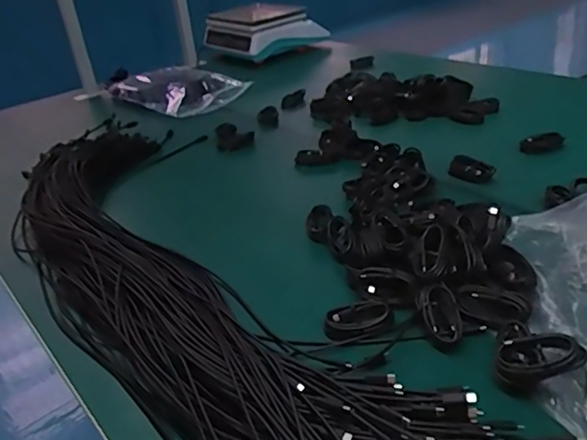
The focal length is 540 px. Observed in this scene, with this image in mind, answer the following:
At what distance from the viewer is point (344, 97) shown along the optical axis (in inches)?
45.02

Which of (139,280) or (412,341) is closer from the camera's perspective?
(412,341)

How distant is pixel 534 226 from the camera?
24.16 inches

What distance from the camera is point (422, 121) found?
1061mm

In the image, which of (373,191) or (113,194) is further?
(113,194)

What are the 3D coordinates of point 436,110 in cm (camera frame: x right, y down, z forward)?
(28.6, -21.9, 106.6)

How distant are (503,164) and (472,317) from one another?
0.427m

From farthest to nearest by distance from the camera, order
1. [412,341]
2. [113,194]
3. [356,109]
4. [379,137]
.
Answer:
[356,109] > [379,137] > [113,194] > [412,341]

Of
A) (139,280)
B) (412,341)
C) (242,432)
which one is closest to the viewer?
(242,432)

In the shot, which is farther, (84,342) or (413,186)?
(413,186)

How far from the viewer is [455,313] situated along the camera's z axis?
56.5 cm

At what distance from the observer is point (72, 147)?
102.4 centimetres

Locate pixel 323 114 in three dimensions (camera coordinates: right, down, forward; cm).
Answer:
(6.3, -22.0, 111.7)

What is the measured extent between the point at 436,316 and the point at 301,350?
0.146 meters

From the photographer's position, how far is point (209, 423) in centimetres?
46.0

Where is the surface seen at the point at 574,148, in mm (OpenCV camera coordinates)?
(464, -119, 884)

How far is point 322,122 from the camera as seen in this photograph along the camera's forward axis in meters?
1.082

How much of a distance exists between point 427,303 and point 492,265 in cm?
10.7

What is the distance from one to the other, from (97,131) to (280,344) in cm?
66.5

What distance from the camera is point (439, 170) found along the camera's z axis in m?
0.881

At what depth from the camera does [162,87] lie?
1.281 m

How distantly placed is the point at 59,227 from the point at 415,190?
51.1cm

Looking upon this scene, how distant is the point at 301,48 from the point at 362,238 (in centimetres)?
102.7
